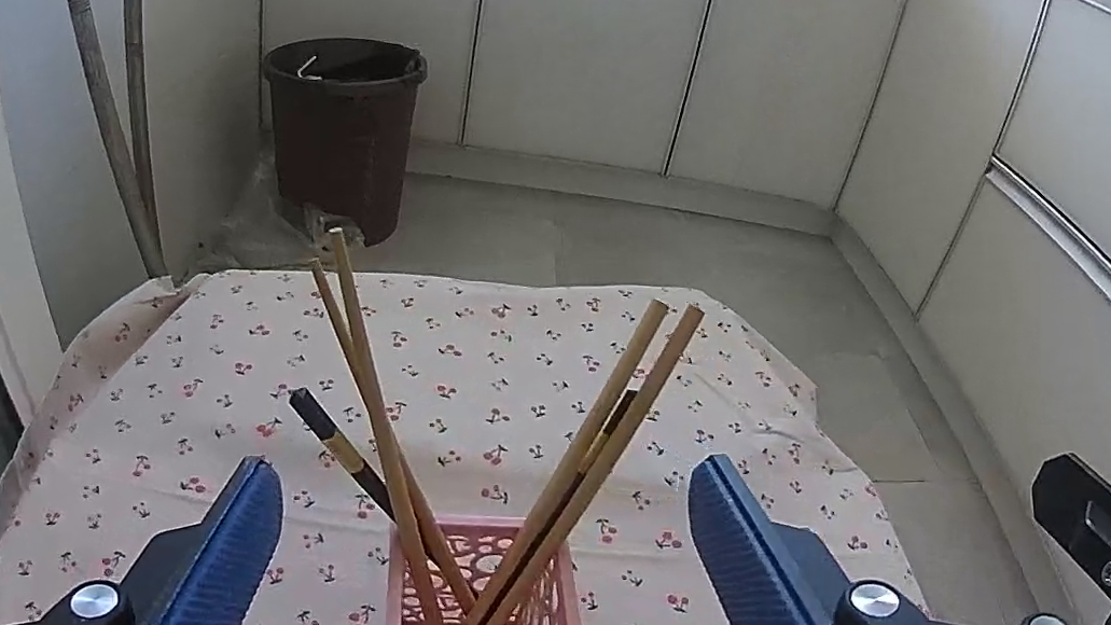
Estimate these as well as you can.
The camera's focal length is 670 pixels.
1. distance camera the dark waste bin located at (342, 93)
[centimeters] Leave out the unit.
88.8
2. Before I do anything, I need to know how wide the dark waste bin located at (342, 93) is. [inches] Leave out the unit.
8.4
